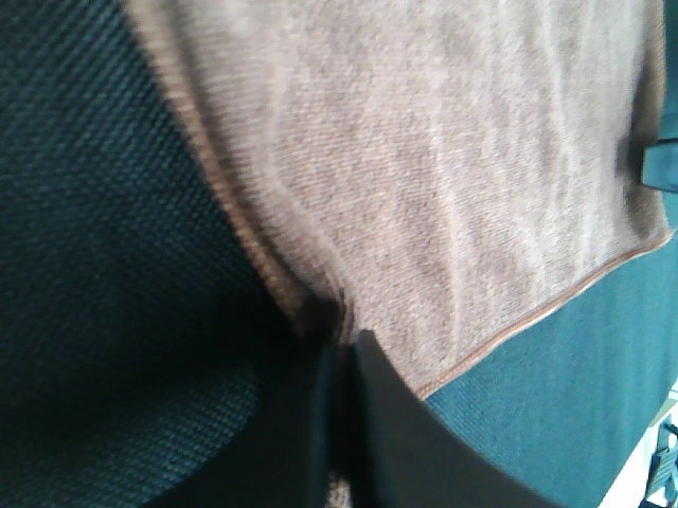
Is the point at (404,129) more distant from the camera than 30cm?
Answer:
No
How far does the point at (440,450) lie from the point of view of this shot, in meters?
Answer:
About 0.072m
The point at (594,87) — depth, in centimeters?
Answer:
About 26.0cm
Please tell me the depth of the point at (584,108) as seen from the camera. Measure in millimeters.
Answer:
About 253mm
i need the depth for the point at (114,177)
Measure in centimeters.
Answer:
About 9.4cm
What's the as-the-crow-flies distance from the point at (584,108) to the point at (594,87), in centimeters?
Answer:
About 1.6cm
